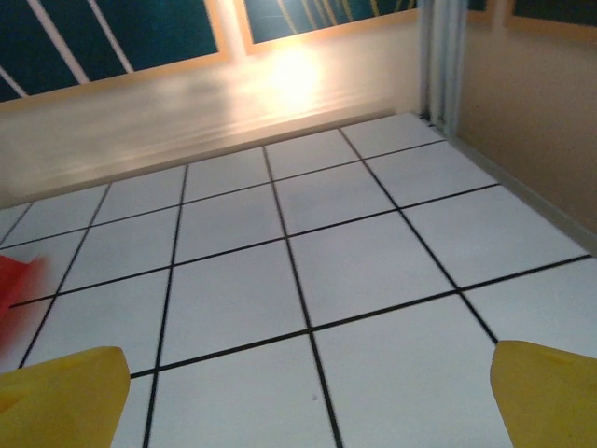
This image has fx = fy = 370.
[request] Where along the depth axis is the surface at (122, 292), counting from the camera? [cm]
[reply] 29.6 cm.
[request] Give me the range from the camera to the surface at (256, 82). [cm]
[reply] 46.5 cm.
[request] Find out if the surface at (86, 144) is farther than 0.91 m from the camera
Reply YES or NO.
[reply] NO.
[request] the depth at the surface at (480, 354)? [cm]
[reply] 20.3 cm.
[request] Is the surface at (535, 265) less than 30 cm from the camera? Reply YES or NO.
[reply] YES.
